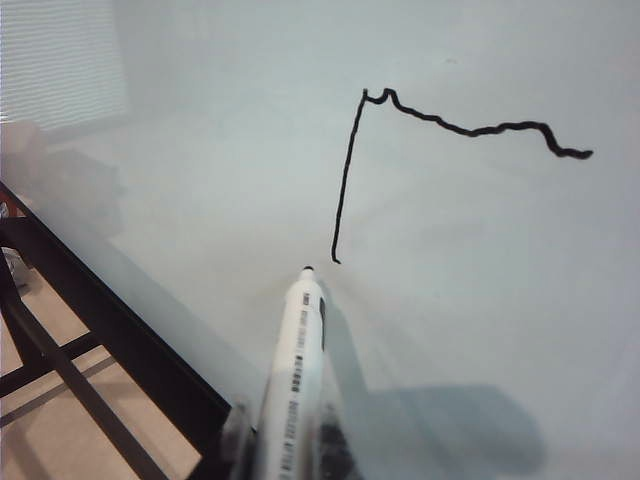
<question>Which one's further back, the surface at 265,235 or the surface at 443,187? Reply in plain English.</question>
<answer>The surface at 265,235 is further.</answer>
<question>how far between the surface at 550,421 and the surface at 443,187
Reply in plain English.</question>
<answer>roughly 0.084 m</answer>
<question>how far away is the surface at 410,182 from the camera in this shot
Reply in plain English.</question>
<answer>Approximately 0.153 m.</answer>
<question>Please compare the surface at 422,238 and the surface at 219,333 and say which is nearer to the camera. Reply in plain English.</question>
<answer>Going with the surface at 422,238.</answer>
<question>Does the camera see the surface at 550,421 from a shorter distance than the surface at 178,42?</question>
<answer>Yep.</answer>
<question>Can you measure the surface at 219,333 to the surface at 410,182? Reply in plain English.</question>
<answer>Roughly 0.205 m in a straight line.</answer>
